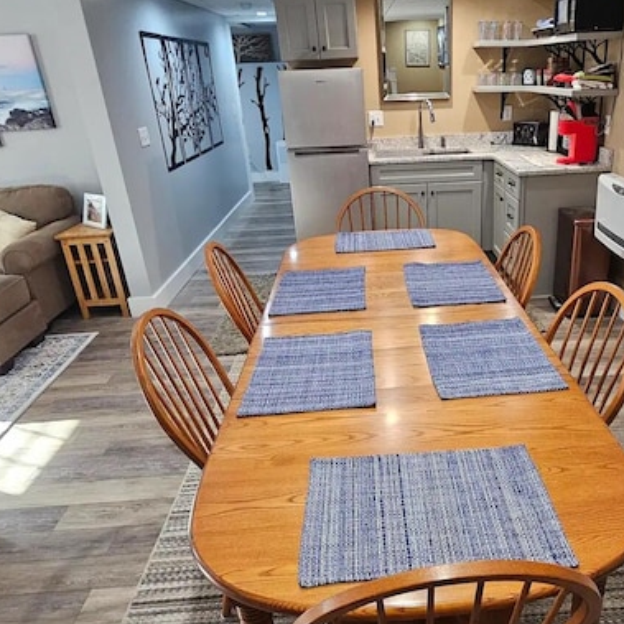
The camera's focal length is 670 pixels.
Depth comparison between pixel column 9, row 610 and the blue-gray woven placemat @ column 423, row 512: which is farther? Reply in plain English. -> I'd go with pixel column 9, row 610.
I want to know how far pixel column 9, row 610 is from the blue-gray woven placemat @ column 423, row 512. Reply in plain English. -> It's about 1.35 m.
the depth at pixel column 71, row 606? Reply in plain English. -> 1.84 m.
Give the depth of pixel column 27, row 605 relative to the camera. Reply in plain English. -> 1.85 m, roughly.
